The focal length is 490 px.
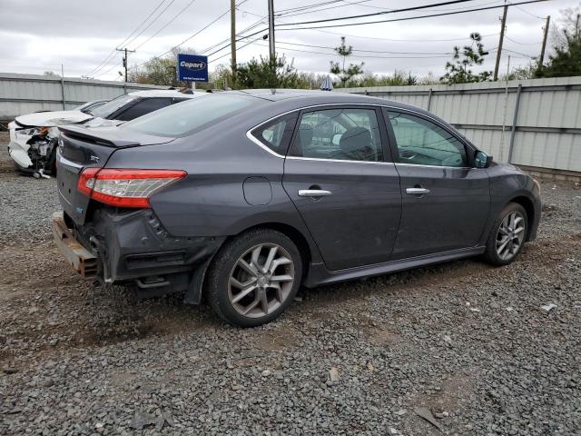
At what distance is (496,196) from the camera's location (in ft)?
15.6

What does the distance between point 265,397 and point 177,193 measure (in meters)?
1.30

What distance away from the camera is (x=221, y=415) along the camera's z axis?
2.55 meters

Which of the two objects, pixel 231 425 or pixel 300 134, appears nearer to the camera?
pixel 231 425

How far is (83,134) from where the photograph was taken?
3252 mm

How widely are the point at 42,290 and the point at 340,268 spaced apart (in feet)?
8.06

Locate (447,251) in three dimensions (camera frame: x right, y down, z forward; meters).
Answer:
(1.46, 0.31, 4.53)

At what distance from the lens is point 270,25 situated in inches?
933

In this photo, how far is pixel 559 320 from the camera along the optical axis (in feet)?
12.9

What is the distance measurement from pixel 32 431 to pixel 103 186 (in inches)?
53.3

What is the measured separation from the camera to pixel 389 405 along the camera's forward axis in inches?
108

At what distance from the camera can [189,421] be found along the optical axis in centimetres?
249

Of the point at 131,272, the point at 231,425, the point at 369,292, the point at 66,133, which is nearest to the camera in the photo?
the point at 231,425

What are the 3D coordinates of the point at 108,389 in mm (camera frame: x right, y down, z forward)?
(-1015, 954, 2713)

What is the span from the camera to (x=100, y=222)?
3.05 m

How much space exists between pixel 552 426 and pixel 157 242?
2.44 m

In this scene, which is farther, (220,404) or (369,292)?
(369,292)

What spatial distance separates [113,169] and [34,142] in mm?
7244

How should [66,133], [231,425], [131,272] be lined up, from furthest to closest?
[66,133]
[131,272]
[231,425]

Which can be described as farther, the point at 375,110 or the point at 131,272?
the point at 375,110

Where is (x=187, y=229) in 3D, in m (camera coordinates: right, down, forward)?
(-0.64, 0.07, 3.02)

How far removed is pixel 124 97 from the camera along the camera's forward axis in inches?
376

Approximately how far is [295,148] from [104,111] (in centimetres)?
691
